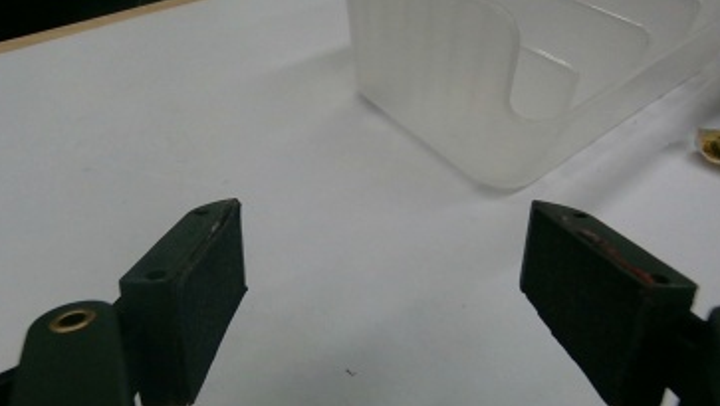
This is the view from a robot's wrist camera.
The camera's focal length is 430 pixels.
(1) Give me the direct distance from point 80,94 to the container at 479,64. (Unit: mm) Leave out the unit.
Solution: 260
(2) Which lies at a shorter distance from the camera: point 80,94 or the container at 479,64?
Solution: container at 479,64
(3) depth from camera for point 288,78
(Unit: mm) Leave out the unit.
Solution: 293
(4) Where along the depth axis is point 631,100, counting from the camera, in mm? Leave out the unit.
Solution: 231
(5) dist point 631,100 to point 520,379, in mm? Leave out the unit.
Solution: 163
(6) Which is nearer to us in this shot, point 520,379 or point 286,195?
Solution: point 520,379
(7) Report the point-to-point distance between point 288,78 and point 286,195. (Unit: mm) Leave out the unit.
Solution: 109
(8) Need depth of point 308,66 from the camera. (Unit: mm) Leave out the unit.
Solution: 303
